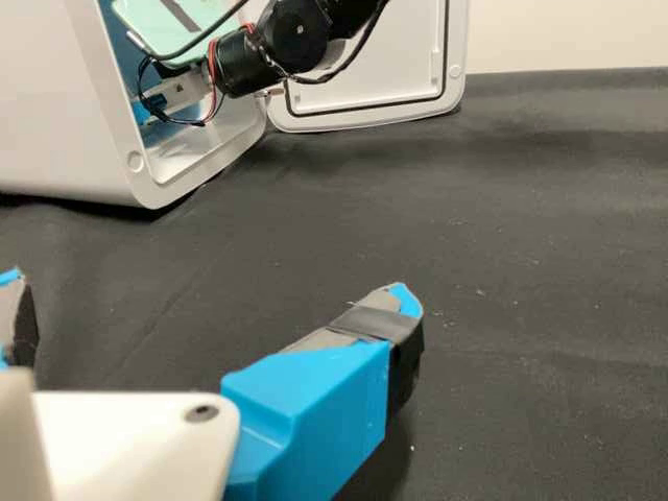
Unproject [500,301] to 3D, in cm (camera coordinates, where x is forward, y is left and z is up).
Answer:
(29.4, -10.6, -3.1)

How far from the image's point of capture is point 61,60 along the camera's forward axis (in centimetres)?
36.3

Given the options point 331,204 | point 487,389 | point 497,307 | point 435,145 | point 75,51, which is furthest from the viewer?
point 435,145

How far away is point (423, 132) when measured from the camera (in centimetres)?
58.0

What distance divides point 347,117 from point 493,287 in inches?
14.93

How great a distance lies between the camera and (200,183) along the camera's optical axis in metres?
0.498

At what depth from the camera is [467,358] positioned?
0.256 m

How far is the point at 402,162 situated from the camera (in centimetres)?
50.6

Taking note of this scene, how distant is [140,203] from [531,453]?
363 millimetres

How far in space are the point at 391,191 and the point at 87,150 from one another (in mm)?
272

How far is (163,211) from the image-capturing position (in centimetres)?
45.8

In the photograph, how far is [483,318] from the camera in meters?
0.281

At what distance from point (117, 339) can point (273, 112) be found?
39.2 centimetres

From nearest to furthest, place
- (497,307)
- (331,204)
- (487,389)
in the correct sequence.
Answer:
(487,389) < (497,307) < (331,204)

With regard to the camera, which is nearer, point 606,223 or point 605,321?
point 605,321

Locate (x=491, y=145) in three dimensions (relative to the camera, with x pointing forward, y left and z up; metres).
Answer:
(0.517, -0.176, 0.118)

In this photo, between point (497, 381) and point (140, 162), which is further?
point (140, 162)

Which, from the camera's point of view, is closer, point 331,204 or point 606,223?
point 606,223

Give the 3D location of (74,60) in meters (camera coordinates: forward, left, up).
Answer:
(0.358, 0.194, 0.146)

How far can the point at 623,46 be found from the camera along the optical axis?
0.703 m

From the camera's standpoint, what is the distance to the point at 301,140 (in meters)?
0.600

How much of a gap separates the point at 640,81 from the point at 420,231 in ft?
1.650

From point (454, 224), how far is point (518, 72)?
0.499m
